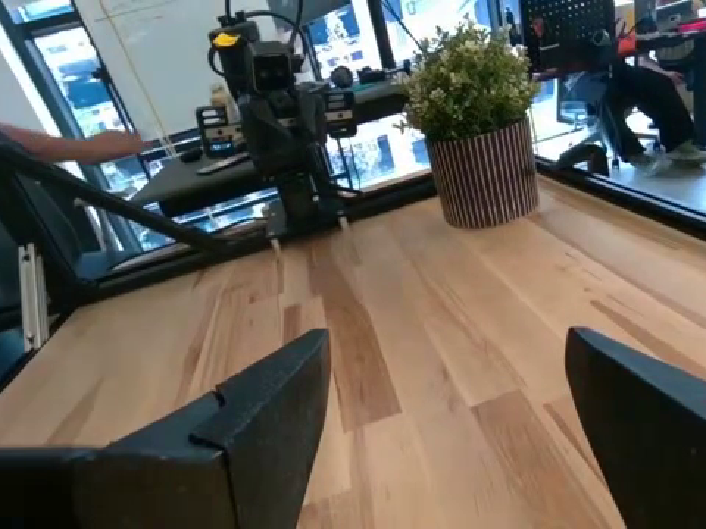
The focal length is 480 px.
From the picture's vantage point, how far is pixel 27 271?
70.5cm

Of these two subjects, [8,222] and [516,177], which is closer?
[516,177]

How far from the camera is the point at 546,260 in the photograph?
47.0 cm

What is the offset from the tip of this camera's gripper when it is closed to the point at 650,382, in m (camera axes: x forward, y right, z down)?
(-0.036, 0.024, 0.000)

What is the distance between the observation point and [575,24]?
7.509 feet

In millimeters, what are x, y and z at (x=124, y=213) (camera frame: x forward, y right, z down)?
(720, -322, -72)

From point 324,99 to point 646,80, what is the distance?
252.9 cm

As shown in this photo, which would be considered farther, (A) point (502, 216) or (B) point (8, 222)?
(B) point (8, 222)

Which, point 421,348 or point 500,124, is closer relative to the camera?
point 421,348

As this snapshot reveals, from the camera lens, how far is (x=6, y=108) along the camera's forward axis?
3.342 m

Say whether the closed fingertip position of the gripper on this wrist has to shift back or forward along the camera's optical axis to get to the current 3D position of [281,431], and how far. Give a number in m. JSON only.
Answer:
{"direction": "back", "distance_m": 0.030}

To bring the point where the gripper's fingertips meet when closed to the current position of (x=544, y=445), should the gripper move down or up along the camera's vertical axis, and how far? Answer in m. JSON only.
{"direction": "down", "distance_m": 0.090}

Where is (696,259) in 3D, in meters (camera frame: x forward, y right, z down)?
(0.390, 0.305, -0.005)

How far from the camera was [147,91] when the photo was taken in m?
3.400

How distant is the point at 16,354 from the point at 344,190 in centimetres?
51.0

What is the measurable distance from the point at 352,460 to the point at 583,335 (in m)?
0.252

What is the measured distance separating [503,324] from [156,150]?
11.868 feet

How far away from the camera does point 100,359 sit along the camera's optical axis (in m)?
0.569

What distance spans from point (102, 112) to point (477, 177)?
12.074ft

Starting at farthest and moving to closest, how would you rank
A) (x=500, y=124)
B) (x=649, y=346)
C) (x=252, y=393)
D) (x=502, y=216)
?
(x=502, y=216), (x=500, y=124), (x=649, y=346), (x=252, y=393)

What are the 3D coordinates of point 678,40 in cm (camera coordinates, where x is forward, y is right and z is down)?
(210.1, 155.5, -107.6)

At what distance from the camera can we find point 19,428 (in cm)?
48.3

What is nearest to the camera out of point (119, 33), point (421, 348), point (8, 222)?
point (421, 348)

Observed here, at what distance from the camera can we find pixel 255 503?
6.8cm

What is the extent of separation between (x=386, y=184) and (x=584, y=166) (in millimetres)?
346

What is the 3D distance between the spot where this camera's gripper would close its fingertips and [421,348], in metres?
0.301

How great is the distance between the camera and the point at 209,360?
0.493 metres
